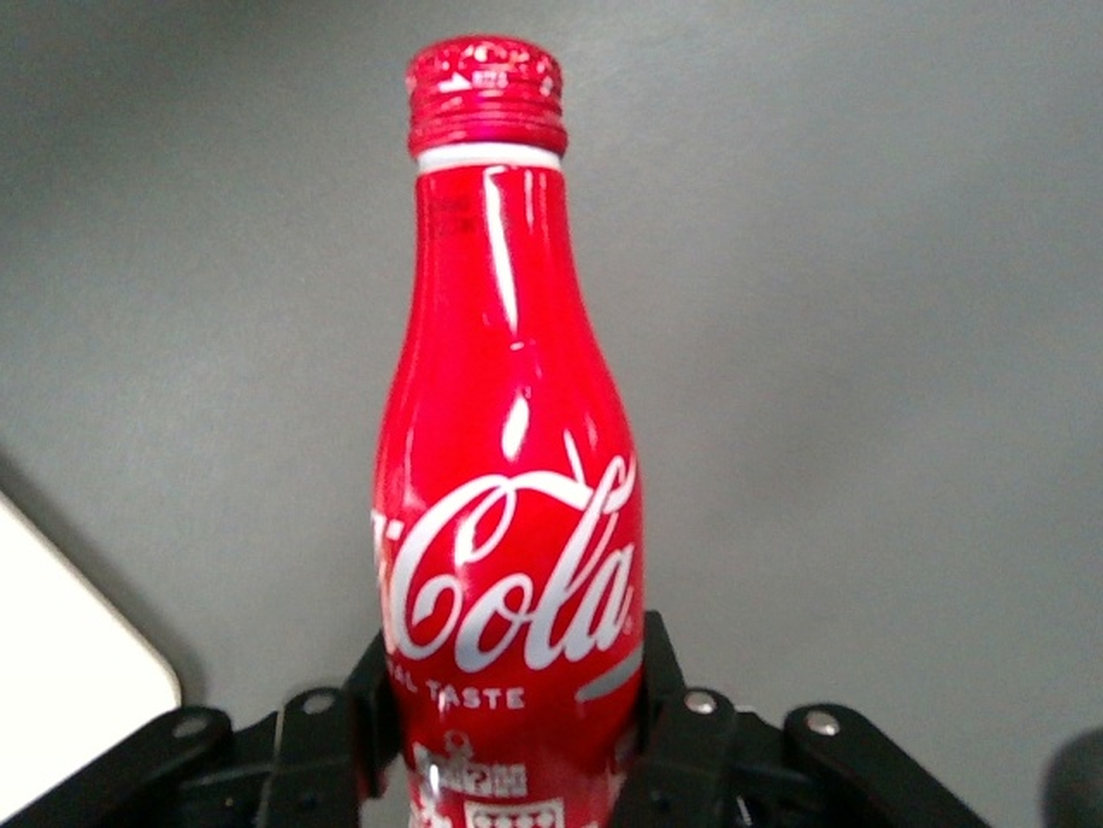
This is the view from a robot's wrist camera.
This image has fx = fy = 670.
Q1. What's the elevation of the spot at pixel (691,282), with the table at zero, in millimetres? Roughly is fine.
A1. 0mm

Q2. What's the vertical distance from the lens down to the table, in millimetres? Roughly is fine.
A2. 328mm

